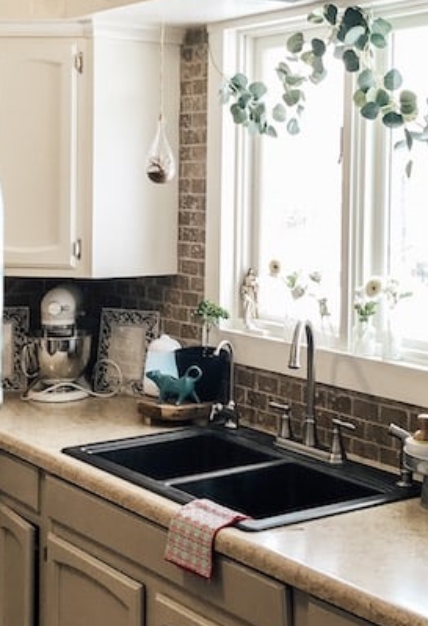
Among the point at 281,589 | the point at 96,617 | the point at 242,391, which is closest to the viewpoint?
the point at 281,589

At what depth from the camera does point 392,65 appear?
3.04 metres

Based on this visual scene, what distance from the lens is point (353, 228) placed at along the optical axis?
3171 mm

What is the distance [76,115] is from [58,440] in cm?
109

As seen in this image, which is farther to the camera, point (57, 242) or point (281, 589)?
point (57, 242)

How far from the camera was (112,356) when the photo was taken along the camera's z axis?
396 cm

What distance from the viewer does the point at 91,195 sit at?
3.64m

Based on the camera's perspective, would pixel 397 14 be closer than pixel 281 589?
No

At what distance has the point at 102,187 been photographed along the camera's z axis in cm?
365

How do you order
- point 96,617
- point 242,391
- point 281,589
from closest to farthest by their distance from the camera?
1. point 281,589
2. point 96,617
3. point 242,391

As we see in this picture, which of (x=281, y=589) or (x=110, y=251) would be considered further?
(x=110, y=251)

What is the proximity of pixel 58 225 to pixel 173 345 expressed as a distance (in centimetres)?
56

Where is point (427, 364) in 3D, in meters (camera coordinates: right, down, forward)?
(0.56, 0.13, 2.94)

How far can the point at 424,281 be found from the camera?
3017mm

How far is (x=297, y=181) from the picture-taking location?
346cm

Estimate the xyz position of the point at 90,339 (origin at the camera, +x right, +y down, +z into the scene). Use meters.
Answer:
(-0.43, 0.09, 3.95)

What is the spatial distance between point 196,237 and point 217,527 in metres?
1.54

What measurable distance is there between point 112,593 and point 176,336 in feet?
3.95

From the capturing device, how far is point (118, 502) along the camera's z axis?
2.74 meters

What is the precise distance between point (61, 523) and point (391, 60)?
1527mm

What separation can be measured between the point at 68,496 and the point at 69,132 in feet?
4.13

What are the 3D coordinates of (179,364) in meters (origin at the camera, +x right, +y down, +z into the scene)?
(-0.10, 0.15, 3.46)

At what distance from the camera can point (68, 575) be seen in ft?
9.97
